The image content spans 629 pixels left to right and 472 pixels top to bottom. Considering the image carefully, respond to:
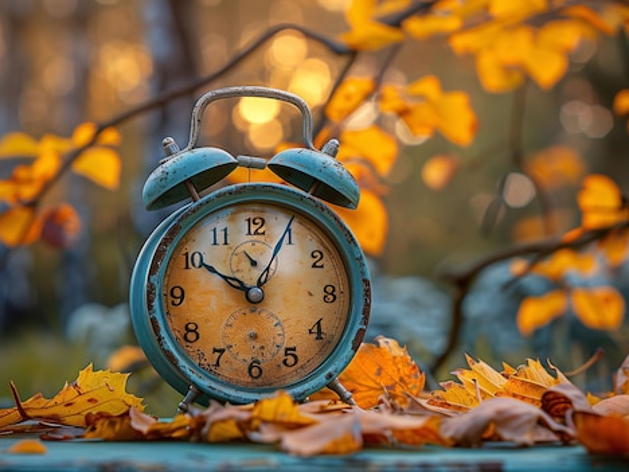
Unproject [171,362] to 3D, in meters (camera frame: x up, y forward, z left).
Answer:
(-0.19, 1.38, 0.22)

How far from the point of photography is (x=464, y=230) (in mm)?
14380

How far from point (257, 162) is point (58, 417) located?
501 mm

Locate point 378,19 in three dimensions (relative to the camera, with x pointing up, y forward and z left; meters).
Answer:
(0.63, 2.65, -0.19)

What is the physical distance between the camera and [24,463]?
1001 mm

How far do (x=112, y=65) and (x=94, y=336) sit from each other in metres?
19.1

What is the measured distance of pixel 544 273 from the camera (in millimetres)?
3226

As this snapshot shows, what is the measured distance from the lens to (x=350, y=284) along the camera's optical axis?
57.6 inches

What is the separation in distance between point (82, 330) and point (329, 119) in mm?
3806

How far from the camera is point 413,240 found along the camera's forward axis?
14785 mm

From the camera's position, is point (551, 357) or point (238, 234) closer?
point (238, 234)

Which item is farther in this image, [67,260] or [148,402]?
[67,260]

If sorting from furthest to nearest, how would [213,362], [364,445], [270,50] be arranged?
[270,50] → [213,362] → [364,445]

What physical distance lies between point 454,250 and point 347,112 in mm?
10724

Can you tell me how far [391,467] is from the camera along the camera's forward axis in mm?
958

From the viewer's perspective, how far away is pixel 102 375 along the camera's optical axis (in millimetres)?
1378

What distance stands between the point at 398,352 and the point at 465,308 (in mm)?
4162

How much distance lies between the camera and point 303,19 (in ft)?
74.0

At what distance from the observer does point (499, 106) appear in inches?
579

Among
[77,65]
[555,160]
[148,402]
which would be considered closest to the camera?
[148,402]

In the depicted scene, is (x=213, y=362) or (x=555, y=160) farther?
(x=555, y=160)

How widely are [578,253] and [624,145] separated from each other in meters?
7.87

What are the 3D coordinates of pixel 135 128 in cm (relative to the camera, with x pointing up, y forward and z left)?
(248, 2110, 413)
